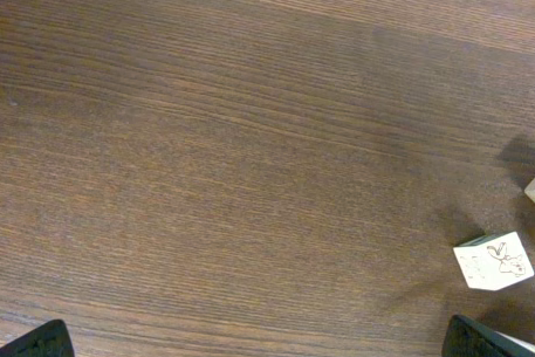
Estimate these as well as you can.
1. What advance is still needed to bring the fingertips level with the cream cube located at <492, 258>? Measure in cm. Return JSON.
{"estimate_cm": 13.3}
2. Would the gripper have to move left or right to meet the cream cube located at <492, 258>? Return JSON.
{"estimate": "right"}
